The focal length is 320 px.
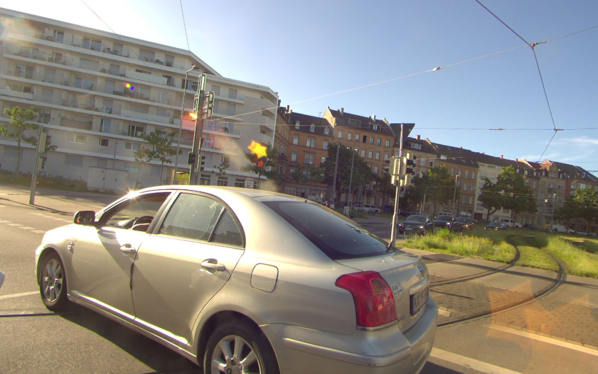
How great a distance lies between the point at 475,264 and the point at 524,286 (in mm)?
2852

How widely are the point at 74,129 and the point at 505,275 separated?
5423cm

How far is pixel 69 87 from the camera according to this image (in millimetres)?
47106

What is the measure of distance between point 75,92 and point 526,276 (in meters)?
55.6

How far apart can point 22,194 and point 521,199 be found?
76325mm

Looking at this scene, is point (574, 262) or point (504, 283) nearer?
point (504, 283)

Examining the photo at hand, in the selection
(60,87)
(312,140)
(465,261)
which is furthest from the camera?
(312,140)

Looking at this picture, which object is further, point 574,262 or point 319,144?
point 319,144

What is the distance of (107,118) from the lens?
47.4 m

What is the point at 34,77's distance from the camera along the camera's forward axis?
45524 mm

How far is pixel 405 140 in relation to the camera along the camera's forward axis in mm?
11008

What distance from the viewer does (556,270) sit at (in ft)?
35.5

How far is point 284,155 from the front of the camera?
2699 inches

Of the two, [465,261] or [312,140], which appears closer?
[465,261]

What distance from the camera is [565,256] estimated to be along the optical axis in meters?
15.5

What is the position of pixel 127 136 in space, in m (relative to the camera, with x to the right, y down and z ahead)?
(-26.08, -7.39, 49.37)

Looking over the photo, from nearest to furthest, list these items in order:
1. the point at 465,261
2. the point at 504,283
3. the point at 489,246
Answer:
the point at 504,283
the point at 465,261
the point at 489,246

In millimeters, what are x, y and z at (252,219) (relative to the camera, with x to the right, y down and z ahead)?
(-493, 333, 3423)

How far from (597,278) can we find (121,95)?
180 feet

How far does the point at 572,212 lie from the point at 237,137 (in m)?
76.3

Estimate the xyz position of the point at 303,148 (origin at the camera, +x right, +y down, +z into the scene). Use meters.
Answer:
(0.95, -8.28, 71.93)

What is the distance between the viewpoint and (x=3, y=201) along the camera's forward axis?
16.0 meters

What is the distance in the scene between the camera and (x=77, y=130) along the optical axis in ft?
152
